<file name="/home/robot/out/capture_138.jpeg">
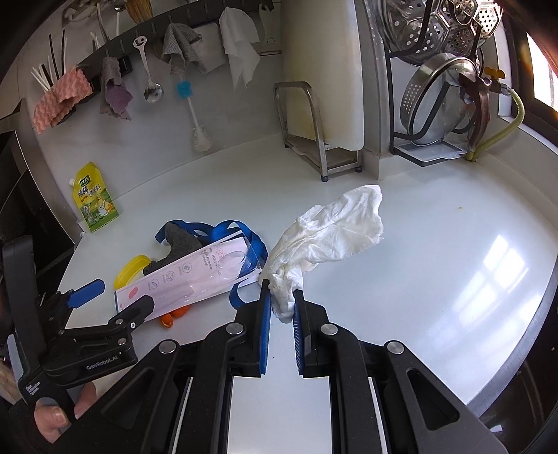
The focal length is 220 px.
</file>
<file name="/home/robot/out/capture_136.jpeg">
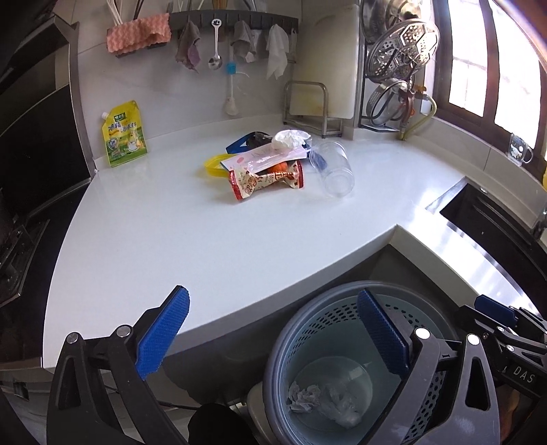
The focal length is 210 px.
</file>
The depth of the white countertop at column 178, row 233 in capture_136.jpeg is 24.1 centimetres.
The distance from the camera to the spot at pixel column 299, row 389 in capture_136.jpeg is 32.5 centimetres.
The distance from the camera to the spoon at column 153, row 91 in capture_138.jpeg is 31.0 centimetres.
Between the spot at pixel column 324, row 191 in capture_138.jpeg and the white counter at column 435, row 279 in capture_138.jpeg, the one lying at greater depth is the spot at pixel column 324, row 191 in capture_138.jpeg.
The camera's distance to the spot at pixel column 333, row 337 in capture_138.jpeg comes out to 7.2 centimetres.
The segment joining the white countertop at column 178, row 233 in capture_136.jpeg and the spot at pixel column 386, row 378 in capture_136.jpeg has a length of 45.9 centimetres.
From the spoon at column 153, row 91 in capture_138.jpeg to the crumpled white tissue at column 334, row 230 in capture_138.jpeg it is 46.5 centimetres.
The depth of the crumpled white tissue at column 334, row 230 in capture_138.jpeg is 11.1 centimetres.
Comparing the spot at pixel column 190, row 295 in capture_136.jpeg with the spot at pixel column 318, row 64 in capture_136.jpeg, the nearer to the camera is the spot at pixel column 190, row 295 in capture_136.jpeg.
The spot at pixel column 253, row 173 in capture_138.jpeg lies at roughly 42.6 centimetres from the camera.
